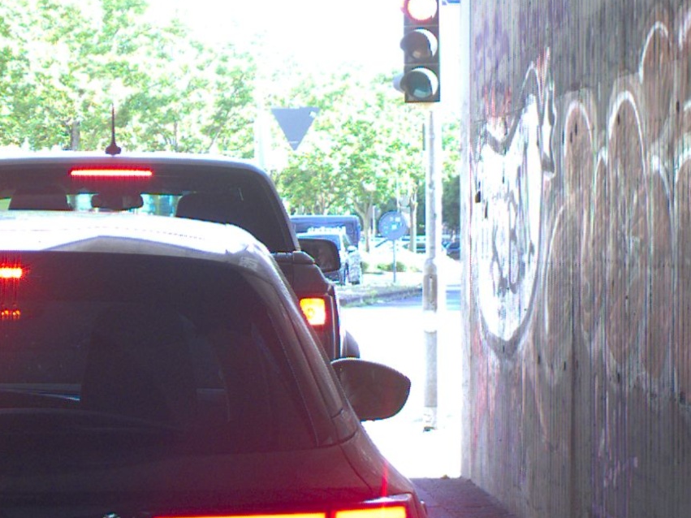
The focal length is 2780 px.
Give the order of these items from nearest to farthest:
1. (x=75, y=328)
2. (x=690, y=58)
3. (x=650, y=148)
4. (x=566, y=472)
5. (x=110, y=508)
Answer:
(x=110, y=508) < (x=75, y=328) < (x=690, y=58) < (x=650, y=148) < (x=566, y=472)

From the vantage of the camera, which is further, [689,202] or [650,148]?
[650,148]

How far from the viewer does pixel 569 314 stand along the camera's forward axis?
12.7 m

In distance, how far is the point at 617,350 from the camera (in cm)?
1157

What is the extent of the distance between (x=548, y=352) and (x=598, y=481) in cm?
167

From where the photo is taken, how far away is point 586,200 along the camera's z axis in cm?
1229

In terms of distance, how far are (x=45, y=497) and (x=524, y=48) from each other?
10215 millimetres

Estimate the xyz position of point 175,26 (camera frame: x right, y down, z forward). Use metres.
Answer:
(-4.73, -6.47, 77.70)

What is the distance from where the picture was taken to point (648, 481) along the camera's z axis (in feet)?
35.5

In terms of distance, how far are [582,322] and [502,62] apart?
323 centimetres

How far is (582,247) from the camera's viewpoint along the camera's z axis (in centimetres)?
1234

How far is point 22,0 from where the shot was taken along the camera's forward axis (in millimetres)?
58033

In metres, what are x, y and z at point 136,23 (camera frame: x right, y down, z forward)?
(-5.82, -6.52, 77.16)

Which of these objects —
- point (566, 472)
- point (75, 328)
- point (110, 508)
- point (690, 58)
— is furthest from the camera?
point (566, 472)

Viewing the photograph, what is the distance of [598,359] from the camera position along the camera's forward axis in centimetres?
1191

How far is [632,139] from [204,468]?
22.1 feet

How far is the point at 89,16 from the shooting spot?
6771cm

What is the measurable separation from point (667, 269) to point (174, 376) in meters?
5.84

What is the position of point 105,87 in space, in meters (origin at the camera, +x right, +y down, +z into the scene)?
(-6.81, -4.86, 78.89)

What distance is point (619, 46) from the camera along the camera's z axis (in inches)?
449

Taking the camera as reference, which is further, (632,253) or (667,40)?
(632,253)

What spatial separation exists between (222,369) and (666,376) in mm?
5857

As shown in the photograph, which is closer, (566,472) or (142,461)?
(142,461)
